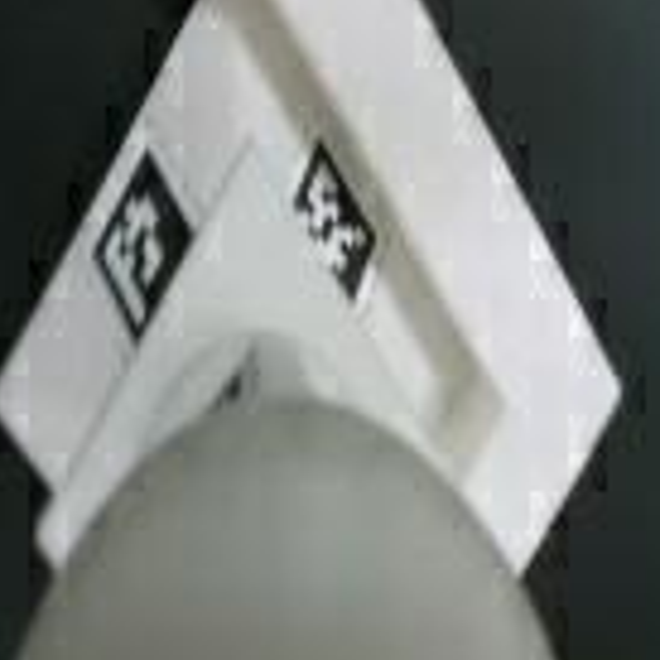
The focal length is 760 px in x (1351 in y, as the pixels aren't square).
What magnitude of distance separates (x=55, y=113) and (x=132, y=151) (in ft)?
0.071

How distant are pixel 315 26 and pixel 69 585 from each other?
105 mm

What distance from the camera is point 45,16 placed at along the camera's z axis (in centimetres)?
17.8

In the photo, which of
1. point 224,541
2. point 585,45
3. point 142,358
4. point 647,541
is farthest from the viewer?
point 647,541

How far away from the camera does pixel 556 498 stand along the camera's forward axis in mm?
185

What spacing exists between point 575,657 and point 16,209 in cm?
16.9

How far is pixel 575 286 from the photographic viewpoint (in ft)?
0.691

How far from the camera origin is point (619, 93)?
0.676ft

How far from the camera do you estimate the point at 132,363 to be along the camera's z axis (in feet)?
0.433

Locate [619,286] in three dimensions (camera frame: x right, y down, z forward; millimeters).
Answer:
(77, -6, 213)

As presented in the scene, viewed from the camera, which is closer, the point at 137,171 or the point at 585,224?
the point at 137,171

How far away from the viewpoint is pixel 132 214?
0.572ft

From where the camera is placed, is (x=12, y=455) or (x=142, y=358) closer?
(x=142, y=358)

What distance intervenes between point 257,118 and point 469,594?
0.376 ft

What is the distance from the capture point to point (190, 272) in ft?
0.427

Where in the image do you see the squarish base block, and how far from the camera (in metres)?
(243, 262), 0.131 metres

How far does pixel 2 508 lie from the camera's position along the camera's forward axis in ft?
0.625

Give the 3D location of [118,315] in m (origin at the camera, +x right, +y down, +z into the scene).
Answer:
(-0.049, -0.002, 0.173)

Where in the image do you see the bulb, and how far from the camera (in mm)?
(291,633), 70 mm
